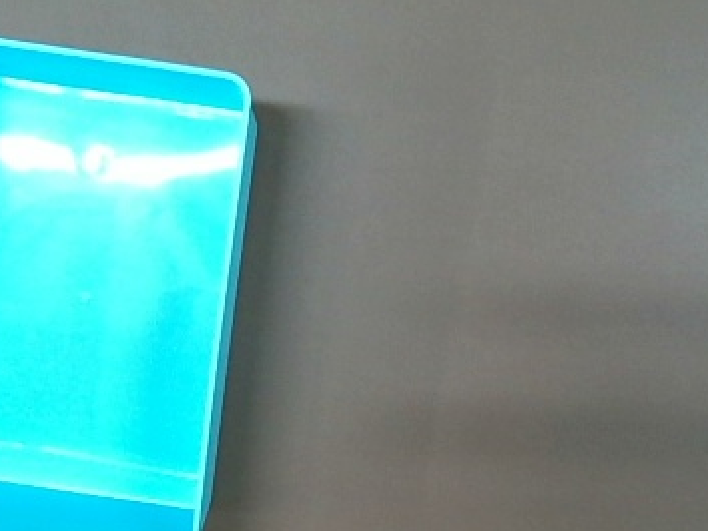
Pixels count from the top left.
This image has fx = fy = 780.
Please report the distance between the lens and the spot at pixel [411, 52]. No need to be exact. Its depth is about 56 centimeters.
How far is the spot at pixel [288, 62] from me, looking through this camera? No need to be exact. Close to 56 centimeters.
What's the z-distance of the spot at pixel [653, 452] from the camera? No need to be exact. The camera is 58 centimeters from the spot at pixel [653, 452].
